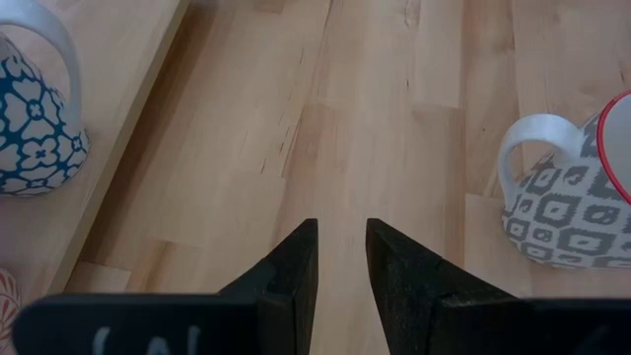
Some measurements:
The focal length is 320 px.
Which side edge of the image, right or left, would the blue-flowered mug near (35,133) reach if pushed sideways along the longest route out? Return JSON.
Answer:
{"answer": "right"}
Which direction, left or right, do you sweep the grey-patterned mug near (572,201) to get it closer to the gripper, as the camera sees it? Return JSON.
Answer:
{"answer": "left"}
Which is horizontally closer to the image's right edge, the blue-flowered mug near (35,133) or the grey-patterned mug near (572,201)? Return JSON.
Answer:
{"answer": "the grey-patterned mug"}
